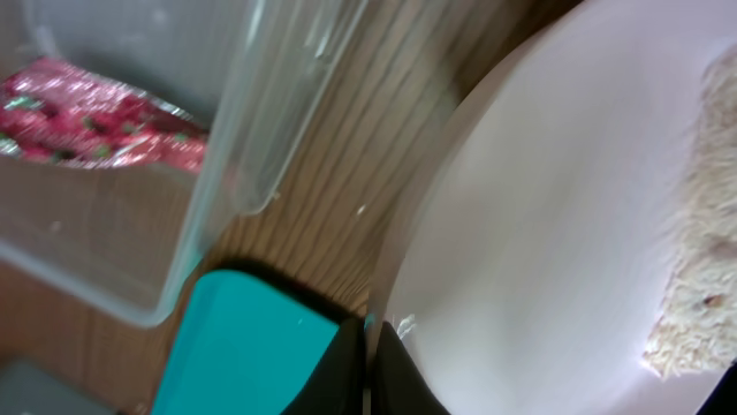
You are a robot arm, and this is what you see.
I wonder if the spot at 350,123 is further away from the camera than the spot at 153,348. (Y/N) N
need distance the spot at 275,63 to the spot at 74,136 My estimate is 122 mm.
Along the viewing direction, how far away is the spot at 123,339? I'd say 429 mm.
